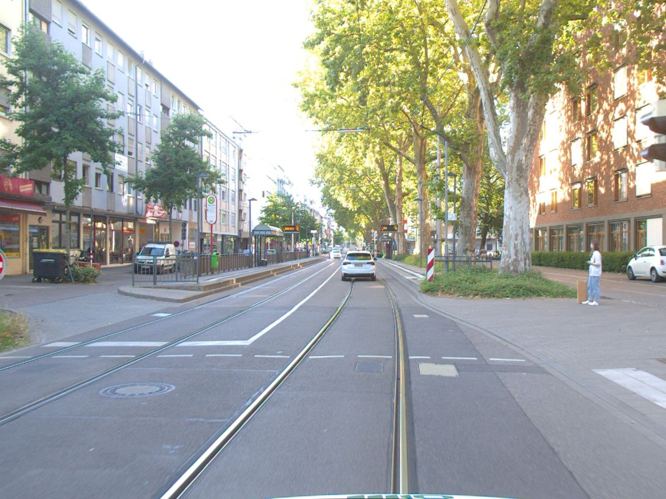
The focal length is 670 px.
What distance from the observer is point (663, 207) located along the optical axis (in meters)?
34.9

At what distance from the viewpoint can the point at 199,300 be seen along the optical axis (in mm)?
20084

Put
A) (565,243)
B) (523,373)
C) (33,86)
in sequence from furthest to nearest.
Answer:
1. (565,243)
2. (33,86)
3. (523,373)

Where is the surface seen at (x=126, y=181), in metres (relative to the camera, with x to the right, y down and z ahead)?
(-13.15, -4.15, 43.58)

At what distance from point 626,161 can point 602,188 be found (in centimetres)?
430

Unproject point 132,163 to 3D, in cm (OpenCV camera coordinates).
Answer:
(-1475, -605, 5045)

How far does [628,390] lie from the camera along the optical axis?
7.52 meters

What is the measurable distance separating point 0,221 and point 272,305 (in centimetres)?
1934

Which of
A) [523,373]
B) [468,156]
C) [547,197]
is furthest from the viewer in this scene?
[547,197]

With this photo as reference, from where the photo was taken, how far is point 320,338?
11773mm

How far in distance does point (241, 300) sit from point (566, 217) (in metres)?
37.2

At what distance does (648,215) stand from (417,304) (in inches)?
954

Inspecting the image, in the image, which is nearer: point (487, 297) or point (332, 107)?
point (487, 297)

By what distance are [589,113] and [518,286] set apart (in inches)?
1225

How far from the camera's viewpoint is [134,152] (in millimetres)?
50792

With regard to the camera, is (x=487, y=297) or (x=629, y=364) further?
(x=487, y=297)

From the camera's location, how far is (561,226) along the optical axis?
173 ft

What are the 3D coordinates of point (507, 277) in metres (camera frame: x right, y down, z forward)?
(5.56, 0.86, 21.14)

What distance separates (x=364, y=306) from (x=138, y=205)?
37090 millimetres

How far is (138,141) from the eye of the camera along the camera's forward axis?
169 feet

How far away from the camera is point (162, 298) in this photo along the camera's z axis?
1953cm

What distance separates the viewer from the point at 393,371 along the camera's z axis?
334 inches

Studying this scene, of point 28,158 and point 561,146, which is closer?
point 28,158
